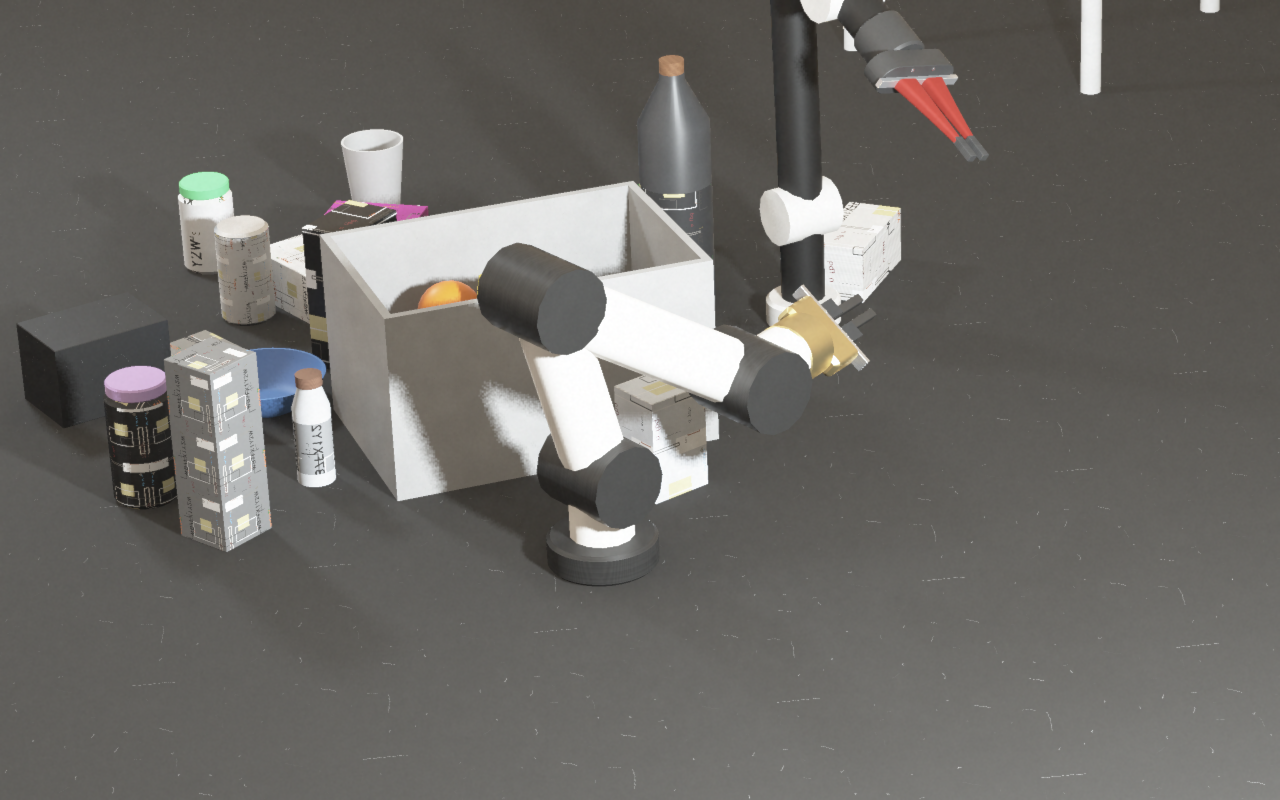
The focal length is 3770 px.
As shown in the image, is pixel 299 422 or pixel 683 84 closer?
pixel 299 422

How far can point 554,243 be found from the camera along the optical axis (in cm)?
438.4

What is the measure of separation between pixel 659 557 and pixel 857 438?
36.1cm

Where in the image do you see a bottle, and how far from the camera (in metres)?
(312,430), 4.168 metres

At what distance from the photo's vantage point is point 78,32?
561.0 centimetres

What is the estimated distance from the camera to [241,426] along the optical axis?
158.68 inches

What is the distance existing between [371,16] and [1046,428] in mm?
1722

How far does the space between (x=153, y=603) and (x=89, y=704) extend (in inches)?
8.43

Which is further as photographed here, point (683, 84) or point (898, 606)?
point (683, 84)

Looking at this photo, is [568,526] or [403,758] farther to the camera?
[568,526]

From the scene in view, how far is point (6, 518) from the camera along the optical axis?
4156mm

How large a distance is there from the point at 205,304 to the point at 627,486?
0.935m

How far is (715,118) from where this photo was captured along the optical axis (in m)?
5.186

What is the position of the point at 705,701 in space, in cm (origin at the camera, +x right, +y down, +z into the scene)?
(6.5, 29.9, 373.1)

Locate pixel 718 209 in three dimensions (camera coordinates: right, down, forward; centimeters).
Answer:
(10.2, -24.7, 488.8)

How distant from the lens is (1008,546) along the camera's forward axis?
400.5 cm

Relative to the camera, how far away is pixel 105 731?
3.722 meters

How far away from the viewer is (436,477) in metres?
4.163
